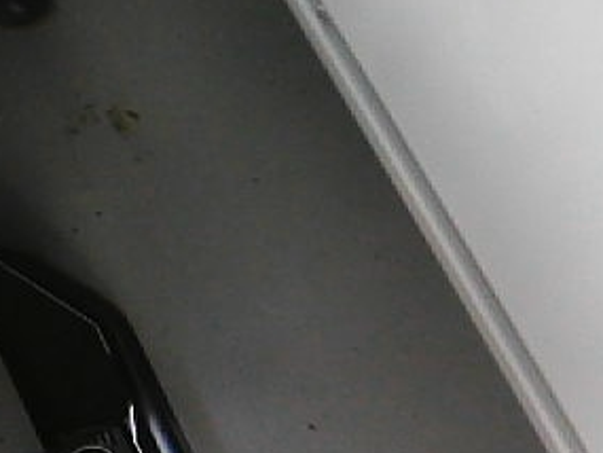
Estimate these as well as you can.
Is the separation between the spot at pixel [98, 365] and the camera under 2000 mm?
yes

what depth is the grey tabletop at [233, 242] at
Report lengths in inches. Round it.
43 in

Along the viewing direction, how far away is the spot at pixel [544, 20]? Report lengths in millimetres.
354 mm

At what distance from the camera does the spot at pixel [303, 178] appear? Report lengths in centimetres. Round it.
109 cm

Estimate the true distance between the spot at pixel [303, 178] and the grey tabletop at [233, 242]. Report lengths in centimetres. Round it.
10 cm

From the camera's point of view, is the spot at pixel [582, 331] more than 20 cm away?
yes

